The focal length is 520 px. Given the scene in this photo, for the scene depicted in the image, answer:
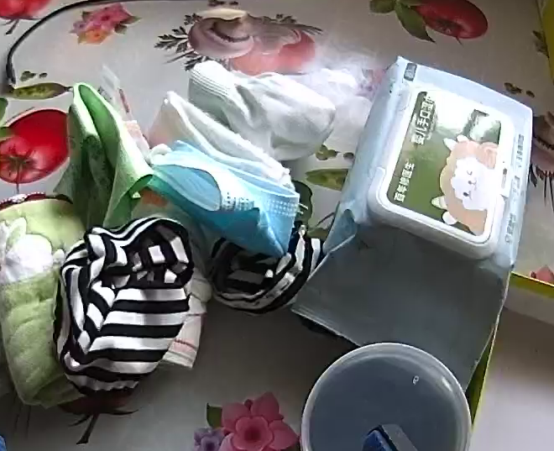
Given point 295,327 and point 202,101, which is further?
point 202,101

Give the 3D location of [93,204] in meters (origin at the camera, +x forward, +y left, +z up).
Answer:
(0.288, 0.106, 0.014)

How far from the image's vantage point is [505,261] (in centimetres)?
22.2

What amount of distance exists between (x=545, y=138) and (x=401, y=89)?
0.467 ft

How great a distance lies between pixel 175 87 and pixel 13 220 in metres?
0.16

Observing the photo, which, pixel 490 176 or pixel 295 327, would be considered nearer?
pixel 490 176

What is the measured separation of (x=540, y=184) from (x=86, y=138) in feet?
0.94

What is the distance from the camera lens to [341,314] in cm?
24.3

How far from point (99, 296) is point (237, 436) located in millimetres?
102

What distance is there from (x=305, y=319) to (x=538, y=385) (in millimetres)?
139

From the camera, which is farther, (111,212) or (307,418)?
(111,212)

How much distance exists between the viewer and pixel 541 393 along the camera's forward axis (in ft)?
0.81

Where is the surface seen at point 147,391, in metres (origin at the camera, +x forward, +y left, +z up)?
(0.254, 0.067, -0.087)

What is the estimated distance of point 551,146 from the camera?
0.34m

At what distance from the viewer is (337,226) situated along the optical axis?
0.25 metres

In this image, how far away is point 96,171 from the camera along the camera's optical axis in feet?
0.91

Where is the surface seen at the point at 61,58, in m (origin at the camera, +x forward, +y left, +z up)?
(0.385, 0.171, 0.143)

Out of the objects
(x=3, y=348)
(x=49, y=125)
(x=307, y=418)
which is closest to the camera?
(x=307, y=418)

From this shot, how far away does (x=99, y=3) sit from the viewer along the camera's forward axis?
0.42 metres

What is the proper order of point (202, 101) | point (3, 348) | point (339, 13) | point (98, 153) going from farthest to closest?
point (339, 13) → point (202, 101) → point (98, 153) → point (3, 348)

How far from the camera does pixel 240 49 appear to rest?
1.243ft

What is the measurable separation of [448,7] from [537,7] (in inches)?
3.96

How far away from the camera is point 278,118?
0.28 metres
